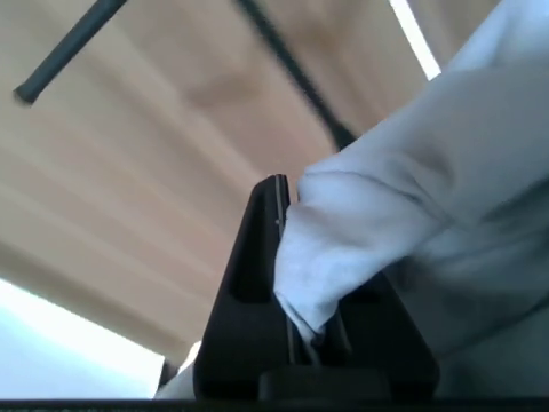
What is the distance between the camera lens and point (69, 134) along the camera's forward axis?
2.646ft

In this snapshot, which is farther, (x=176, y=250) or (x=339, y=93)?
(x=176, y=250)

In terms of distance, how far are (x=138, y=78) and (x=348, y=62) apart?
1.368 ft

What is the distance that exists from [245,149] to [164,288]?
2.190 ft

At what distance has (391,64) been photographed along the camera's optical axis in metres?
0.70

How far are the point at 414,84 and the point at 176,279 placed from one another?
3.059 feet

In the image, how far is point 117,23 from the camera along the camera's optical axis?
677 millimetres

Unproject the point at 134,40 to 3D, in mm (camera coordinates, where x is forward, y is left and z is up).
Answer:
(703, 270, 319)

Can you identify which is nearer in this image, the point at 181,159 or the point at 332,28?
the point at 332,28

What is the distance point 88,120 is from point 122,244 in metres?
0.43

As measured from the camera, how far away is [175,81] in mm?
758

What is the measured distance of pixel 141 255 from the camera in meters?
1.15

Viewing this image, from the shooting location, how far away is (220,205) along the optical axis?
39.50 inches

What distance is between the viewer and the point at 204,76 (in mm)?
748

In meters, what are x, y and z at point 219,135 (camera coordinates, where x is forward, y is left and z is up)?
(0.847, 0.128, 0.162)

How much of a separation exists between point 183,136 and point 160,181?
149 mm

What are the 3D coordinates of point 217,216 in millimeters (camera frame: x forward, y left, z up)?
(1033, 159, -29)

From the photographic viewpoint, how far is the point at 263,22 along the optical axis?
1.207 feet

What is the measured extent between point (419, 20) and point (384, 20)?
58mm

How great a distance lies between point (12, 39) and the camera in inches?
26.07
